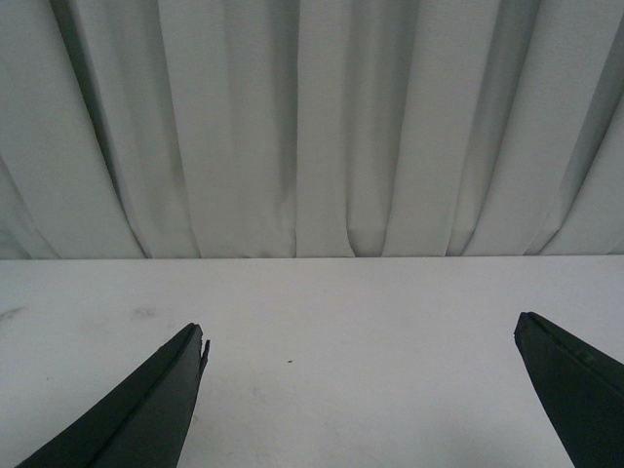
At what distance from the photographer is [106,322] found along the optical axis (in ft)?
1.590

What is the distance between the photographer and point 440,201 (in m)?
0.516

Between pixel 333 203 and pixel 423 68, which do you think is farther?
pixel 333 203

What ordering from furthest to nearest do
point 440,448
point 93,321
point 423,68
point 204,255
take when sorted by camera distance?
point 204,255 → point 93,321 → point 423,68 → point 440,448

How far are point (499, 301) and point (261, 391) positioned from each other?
0.327 metres

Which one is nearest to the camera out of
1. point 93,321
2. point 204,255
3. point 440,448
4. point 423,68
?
point 440,448

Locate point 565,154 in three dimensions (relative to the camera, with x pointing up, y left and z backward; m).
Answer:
(0.103, -0.309, -0.470)

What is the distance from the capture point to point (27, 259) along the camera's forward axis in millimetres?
602

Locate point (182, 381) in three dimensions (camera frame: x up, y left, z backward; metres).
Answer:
(-0.032, 0.029, -0.086)

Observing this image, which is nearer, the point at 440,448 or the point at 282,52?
the point at 440,448

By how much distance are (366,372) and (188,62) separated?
1.245ft

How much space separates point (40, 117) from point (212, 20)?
242 millimetres

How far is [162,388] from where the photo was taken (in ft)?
0.255

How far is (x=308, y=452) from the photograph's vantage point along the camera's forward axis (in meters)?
0.337

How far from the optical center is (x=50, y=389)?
0.400 m

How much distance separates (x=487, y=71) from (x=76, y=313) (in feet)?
1.908

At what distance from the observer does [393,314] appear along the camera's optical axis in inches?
19.29

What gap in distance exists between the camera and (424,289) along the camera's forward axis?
53.3 cm

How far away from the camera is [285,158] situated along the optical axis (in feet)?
1.602

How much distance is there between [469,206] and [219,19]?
1.271 ft

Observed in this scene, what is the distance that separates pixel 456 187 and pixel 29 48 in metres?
0.515

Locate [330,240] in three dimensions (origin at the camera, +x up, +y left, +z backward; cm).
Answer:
(-0.2, -2.6, -56.7)

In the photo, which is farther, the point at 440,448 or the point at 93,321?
the point at 93,321
